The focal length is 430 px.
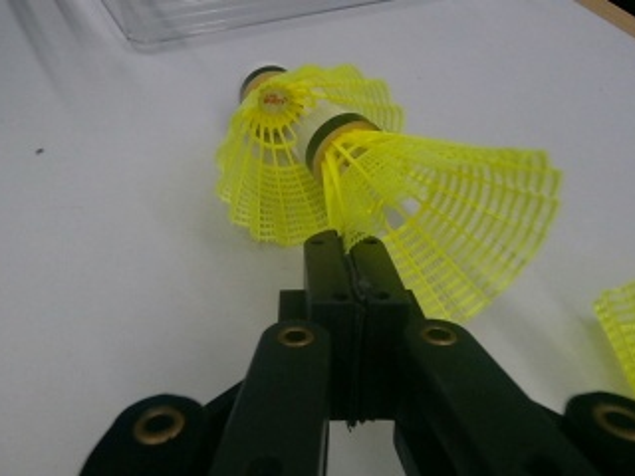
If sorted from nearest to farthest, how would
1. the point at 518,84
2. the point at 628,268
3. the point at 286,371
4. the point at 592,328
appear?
the point at 286,371 → the point at 592,328 → the point at 628,268 → the point at 518,84

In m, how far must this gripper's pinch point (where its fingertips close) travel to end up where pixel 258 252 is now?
0.046

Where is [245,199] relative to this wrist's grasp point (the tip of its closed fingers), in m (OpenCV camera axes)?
(-0.030, -0.020, 0.034)

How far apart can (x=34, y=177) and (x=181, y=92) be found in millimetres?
74

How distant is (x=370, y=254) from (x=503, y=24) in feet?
0.898

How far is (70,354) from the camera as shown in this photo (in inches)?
4.78

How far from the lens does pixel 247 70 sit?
214mm

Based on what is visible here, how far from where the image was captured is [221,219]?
6.26 inches

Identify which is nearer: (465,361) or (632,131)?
(465,361)

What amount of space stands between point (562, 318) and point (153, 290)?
0.479 ft

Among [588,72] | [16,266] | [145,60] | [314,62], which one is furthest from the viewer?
[588,72]

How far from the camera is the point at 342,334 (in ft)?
0.250

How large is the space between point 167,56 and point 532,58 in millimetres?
220

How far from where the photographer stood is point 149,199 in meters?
0.158

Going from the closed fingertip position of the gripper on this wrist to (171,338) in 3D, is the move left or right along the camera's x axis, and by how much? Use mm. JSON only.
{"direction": "left", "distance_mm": 49}

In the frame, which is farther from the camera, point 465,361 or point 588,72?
point 588,72

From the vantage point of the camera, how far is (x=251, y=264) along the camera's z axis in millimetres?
150

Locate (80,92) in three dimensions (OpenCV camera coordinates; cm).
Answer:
(-10.4, -6.4, 18.4)

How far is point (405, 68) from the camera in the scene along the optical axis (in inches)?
9.49

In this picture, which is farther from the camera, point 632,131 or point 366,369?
point 632,131

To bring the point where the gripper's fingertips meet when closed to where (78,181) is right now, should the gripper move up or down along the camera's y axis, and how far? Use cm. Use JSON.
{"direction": "up", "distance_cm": 2.8}

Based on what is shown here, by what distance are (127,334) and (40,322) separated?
26 millimetres

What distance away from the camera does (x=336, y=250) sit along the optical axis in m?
0.096

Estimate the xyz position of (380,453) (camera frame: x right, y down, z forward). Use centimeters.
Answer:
(1.7, 6.0, 12.0)

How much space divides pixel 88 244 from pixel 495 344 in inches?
5.58

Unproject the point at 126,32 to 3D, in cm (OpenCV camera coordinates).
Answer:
(-9.6, -10.3, 21.2)

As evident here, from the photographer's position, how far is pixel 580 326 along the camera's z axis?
0.161 metres
